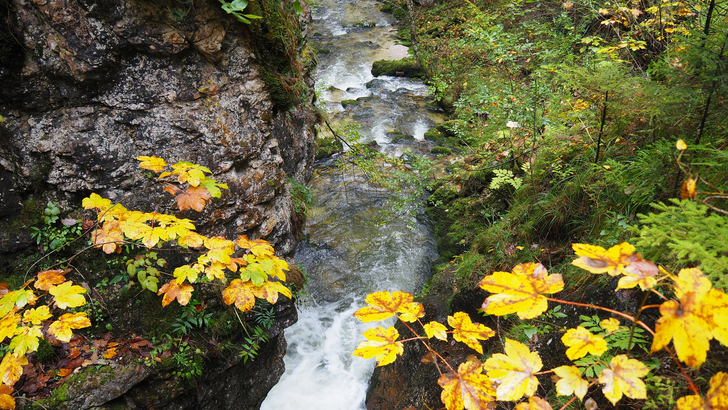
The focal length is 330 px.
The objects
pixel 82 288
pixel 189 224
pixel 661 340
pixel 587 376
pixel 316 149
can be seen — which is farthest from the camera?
pixel 316 149

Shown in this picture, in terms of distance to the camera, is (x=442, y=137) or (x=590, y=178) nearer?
(x=590, y=178)

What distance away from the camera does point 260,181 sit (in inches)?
153

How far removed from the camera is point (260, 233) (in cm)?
389

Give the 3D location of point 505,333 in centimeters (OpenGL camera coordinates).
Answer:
(118, -107, -277)

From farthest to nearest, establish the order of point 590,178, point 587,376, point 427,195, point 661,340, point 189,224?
point 427,195 > point 590,178 > point 189,224 > point 587,376 > point 661,340

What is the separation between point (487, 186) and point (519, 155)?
40.3 inches

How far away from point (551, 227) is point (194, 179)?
10.6 feet

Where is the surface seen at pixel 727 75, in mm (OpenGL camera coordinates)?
(1858, 660, -1704)

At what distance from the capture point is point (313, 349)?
4734 millimetres

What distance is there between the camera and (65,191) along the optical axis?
2959 millimetres

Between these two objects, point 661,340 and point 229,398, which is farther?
point 229,398

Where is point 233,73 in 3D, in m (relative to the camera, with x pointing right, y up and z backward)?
(-1.41, 1.42, -3.59)

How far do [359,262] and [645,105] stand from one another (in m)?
4.38

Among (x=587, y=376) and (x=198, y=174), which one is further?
(x=198, y=174)

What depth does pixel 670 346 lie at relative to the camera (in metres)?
1.81

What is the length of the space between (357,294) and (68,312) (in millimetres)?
3543

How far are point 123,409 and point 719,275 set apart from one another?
368cm

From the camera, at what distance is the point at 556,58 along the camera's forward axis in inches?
179

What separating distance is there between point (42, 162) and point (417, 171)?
237 inches

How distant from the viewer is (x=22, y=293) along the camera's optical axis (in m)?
2.01

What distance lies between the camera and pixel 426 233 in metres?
6.18

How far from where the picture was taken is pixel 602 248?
1.37 meters
